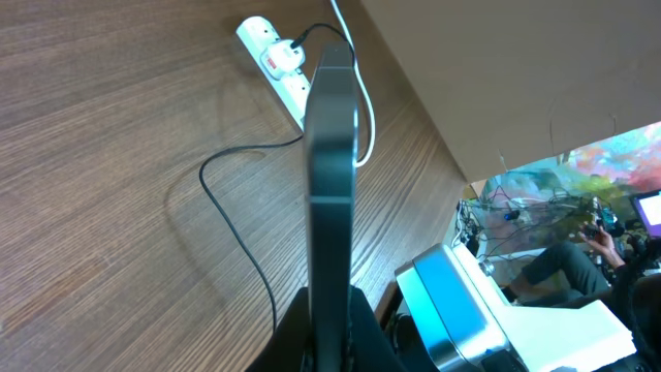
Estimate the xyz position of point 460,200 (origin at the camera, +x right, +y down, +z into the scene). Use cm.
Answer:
(33.6, 3.7, 87.2)

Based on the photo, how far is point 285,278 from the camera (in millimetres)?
467

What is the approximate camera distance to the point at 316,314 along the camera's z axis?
2.76 inches

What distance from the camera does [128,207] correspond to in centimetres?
36.4

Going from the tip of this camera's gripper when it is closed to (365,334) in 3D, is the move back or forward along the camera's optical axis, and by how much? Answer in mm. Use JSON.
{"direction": "back", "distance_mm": 28}

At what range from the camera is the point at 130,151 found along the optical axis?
38.0 cm

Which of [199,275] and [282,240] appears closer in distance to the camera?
[199,275]

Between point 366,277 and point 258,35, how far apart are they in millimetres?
434

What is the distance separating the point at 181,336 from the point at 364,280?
299 millimetres

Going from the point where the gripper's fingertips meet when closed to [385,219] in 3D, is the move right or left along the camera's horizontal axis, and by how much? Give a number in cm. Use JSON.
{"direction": "right", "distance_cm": 10.6}

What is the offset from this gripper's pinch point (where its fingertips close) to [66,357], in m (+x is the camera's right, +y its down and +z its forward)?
(-0.237, 0.119, 0.203)

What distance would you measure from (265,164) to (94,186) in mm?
216

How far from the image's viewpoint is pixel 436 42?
78.4cm

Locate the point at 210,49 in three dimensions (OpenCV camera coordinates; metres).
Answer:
(-0.178, -0.203, 0.491)

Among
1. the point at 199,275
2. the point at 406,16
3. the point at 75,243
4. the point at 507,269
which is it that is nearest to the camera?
the point at 75,243

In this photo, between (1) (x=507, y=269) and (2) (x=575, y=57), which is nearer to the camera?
(2) (x=575, y=57)

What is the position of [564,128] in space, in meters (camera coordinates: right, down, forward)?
(0.518, -0.130, 0.737)

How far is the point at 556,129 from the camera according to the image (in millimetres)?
748

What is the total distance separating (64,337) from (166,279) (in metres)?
0.097

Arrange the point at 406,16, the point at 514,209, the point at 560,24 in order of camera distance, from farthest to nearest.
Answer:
the point at 514,209 → the point at 406,16 → the point at 560,24

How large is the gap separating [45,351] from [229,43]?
0.440 metres

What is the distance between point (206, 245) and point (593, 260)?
6.461ft

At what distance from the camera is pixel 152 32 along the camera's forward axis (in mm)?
437

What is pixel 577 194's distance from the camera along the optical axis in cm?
211.1

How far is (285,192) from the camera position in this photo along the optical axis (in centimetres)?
50.8

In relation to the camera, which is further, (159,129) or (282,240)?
(282,240)

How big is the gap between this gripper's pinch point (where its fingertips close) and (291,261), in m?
0.397
